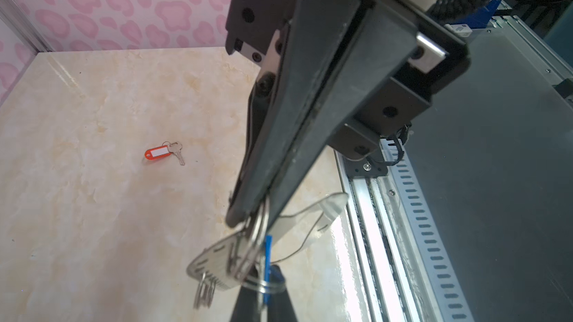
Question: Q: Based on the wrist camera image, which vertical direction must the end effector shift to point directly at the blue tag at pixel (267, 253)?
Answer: Up.

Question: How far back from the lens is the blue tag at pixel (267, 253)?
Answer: About 0.084 m.

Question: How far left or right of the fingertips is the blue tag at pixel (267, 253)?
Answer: Right by 0.003 m.

